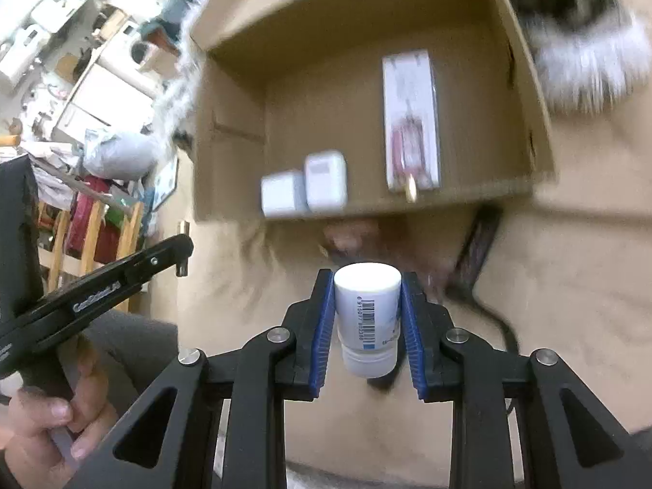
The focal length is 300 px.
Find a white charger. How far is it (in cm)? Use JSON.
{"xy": [326, 168], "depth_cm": 27.3}
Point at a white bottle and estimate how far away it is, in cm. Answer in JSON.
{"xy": [366, 287], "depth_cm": 10.3}
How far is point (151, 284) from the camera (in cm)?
118.5
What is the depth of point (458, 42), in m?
0.244
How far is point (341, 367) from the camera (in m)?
0.221
